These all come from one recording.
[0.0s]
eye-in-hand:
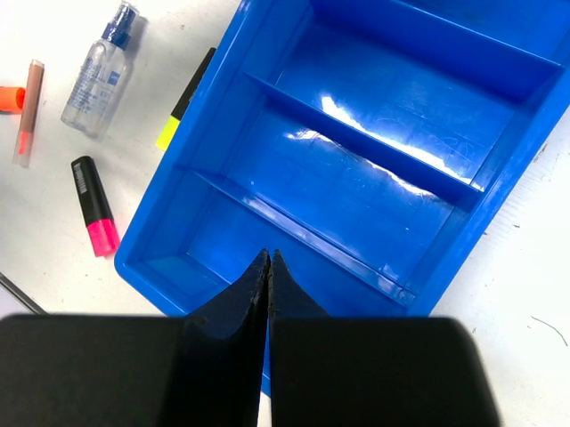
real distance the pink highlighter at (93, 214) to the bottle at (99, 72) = 14.1 cm
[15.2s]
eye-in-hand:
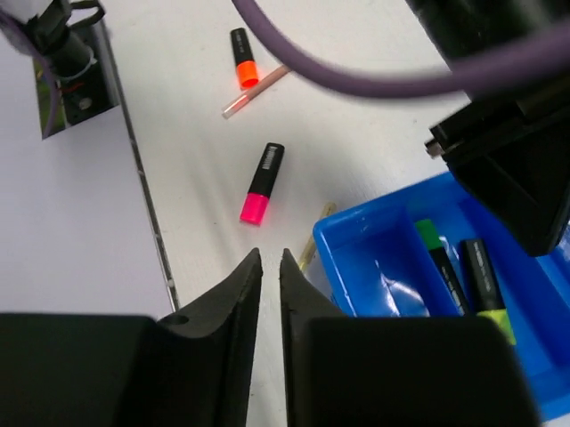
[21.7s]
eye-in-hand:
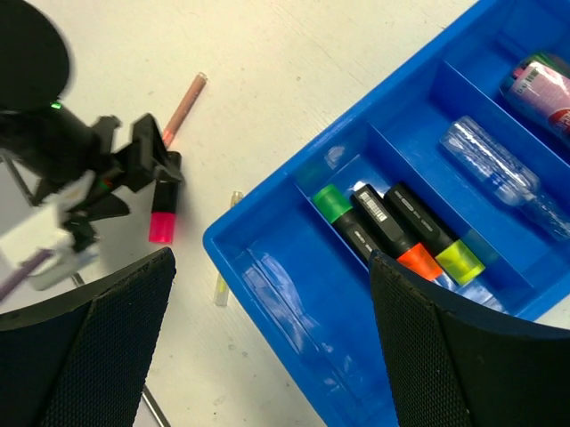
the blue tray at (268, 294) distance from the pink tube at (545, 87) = 30.1 cm
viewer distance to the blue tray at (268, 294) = 34.7 cm
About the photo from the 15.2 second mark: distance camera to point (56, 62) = 48.4 cm
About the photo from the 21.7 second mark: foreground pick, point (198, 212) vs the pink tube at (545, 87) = the pink tube at (545, 87)
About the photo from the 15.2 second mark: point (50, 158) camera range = 49.2 cm
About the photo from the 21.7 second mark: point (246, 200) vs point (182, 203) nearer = point (246, 200)
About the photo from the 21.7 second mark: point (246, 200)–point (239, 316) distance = 13.5 cm
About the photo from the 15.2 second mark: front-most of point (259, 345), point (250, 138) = point (259, 345)
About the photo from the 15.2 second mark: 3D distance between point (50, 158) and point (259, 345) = 40.0 cm
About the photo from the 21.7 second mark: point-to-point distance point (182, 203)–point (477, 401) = 36.5 cm
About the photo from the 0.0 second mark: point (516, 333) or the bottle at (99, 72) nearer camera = point (516, 333)
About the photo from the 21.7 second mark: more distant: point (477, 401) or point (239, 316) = point (239, 316)
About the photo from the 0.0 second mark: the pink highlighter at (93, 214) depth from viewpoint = 35.1 cm
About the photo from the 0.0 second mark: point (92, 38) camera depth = 36.9 cm
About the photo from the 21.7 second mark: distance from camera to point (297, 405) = 32.6 cm
